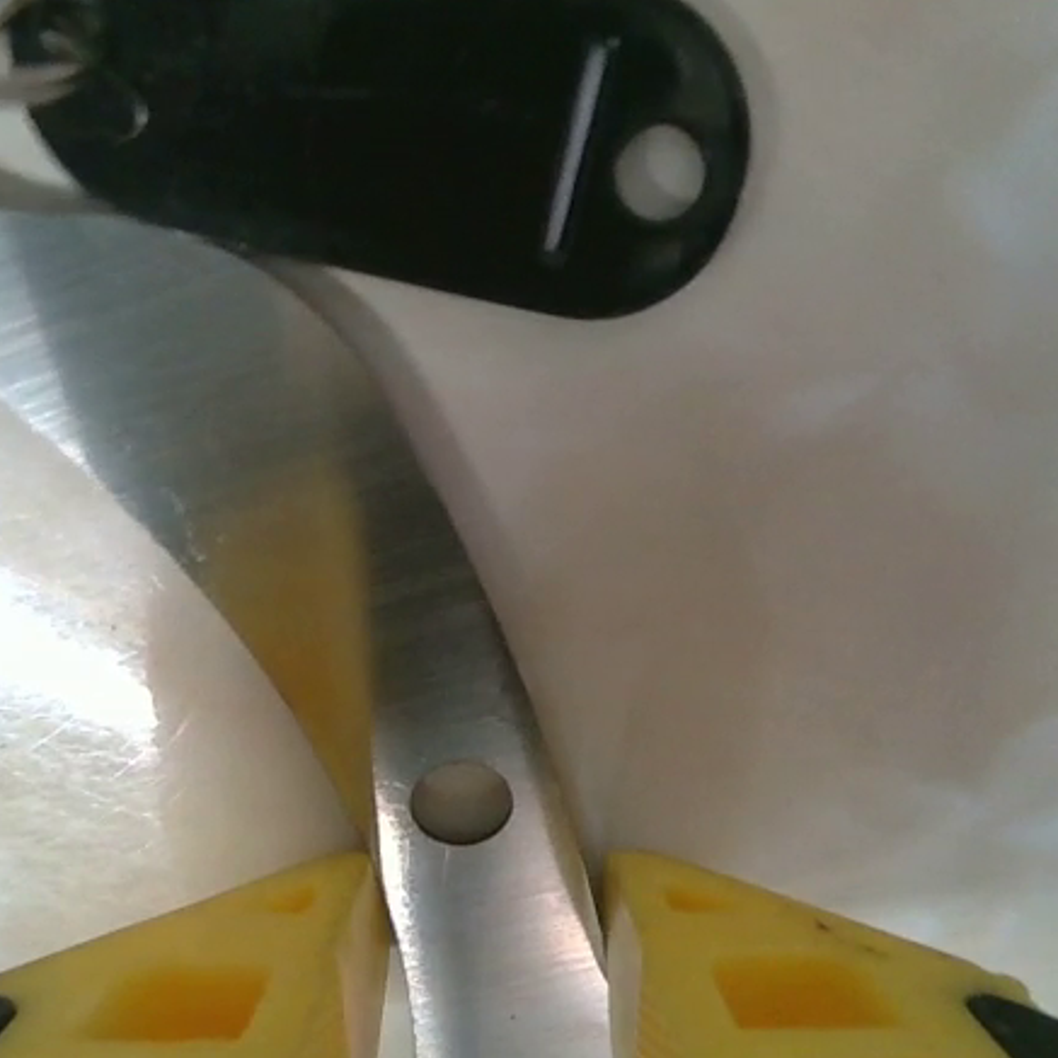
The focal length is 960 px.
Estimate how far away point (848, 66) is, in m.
0.07
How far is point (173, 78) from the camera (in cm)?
6.2
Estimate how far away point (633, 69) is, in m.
0.06
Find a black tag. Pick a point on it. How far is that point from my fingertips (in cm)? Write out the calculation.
Where the fingertips would meet: pixel (493, 895), depth ≈ 9.3 cm
Black tag: pixel (403, 112), depth ≈ 6.4 cm
Ahead = object depth − fingertip depth = 6.4 − 9.3 = -2.9 cm
Right of the fingertips ≈ -0.6 cm
Down from the fingertips ≈ -6.4 cm
Straight-line distance = √(ahead² + right² + down²) = √((-2.9)² + (-0.6)² + (-6.4)²) = 7.1 cm
